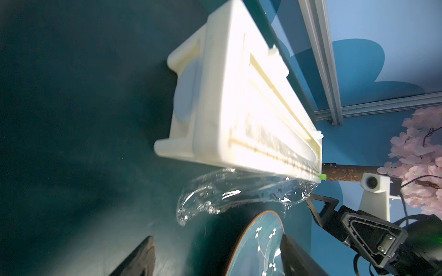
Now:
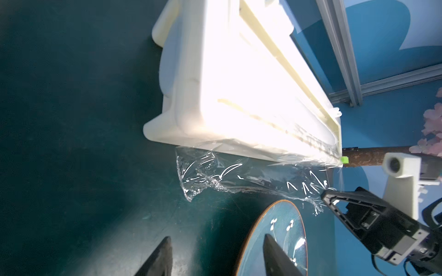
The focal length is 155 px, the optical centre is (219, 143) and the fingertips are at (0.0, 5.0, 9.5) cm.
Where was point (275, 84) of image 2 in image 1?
[270, 115]
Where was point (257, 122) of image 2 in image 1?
[256, 154]
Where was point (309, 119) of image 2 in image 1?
[295, 142]
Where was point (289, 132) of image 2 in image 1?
[278, 158]
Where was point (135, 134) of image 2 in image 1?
[147, 149]
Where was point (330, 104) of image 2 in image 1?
[314, 128]
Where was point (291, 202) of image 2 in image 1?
[275, 213]
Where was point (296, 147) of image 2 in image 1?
[282, 170]
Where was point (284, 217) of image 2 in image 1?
[268, 226]
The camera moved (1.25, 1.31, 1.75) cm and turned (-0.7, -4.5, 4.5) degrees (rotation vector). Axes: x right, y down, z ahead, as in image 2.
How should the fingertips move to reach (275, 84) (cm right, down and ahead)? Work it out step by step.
Same point in image 1: (270, 115)
Lens distortion: small, but non-square pixels can throw off triangulation
Estimated depth ~ 13.7 cm
Right of the camera ~ 5.0 cm
Down from the camera ~ -4.9 cm
From the fingertips = (right, down, depth) - fingertips = (5.0, -4.9, 13.7) - (0.0, 5.0, 9.5) = (5.0, -9.9, 4.2) cm
Between the fingers? no
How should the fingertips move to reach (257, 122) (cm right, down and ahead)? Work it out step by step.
Same point in image 1: (256, 154)
Lens distortion: small, but non-square pixels can throw off triangulation
Estimated depth ~ 8.3 cm
Right of the camera = (x - centre x) * depth / focal length = (257 - 219) * 8.3 / 155 = 2.0 cm
Down from the camera = (y - centre y) * depth / focal length = (122 - 143) * 8.3 / 155 = -1.1 cm
From the fingertips = (right, down, depth) - fingertips = (2.0, -1.1, 8.3) - (0.0, 5.0, 9.5) = (2.0, -6.1, -1.2) cm
Between the fingers? no
